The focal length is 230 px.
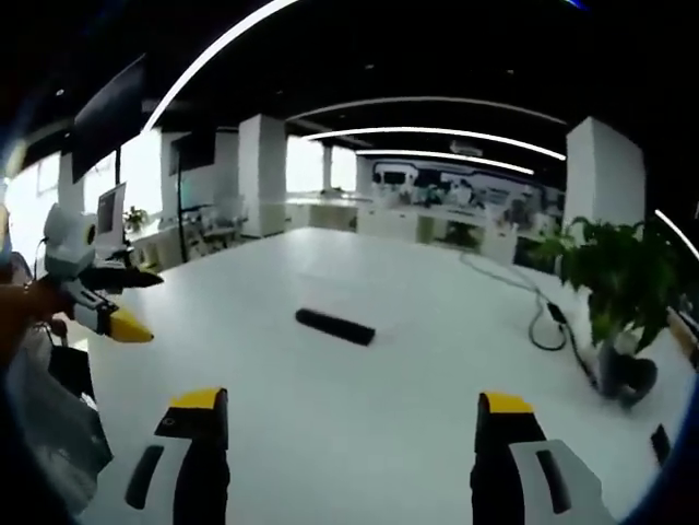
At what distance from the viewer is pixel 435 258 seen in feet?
2.71

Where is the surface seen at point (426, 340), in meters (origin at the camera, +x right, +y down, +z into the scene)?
(0.132, 0.105, 0.382)

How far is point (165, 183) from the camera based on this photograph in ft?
7.62

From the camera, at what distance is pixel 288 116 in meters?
3.42

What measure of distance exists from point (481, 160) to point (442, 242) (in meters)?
2.67

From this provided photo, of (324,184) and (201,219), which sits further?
(324,184)

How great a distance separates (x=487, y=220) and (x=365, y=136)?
3.97 meters

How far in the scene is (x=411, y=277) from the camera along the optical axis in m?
0.64

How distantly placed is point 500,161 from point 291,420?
5.70 metres

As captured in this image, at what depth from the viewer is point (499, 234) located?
2197mm

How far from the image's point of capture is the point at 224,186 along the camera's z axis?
3405 millimetres

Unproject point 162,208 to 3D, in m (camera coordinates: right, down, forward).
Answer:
(-2.701, -1.041, 2.356)

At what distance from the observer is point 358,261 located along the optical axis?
747mm

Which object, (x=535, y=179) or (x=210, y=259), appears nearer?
(x=210, y=259)

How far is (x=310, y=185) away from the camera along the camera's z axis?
4788 millimetres

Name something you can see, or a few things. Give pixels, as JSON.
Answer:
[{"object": "black cable", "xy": [542, 307]}]

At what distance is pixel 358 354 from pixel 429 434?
167 mm

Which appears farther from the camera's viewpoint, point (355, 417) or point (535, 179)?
point (535, 179)
